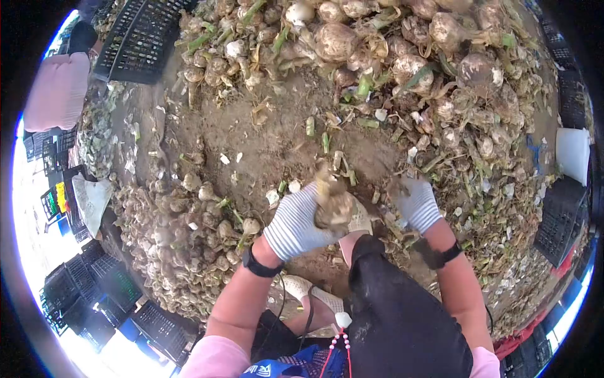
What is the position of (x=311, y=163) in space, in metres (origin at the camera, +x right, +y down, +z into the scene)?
(0.004, -0.061, 0.458)

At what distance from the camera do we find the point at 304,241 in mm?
263

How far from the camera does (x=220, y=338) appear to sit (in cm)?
19.4

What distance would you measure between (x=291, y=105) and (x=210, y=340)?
19.62 inches

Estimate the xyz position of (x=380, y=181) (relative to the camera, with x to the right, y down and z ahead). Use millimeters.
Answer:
(169, -16, 440)

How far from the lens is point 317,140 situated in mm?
440

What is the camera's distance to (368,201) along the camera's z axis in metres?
0.454

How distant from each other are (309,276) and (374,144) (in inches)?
17.04

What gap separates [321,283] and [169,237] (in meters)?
0.505

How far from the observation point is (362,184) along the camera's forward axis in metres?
0.451

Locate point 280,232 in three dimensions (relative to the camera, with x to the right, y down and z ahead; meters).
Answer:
(-0.042, 0.063, 0.271)

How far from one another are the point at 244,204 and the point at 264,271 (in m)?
0.300

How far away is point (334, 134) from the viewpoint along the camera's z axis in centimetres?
43.1

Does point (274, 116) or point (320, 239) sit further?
point (274, 116)

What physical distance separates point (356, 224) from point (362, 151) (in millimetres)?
171

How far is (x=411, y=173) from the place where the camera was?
16.21 inches

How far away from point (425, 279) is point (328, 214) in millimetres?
501

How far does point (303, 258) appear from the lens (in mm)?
561

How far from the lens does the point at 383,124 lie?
0.405 m
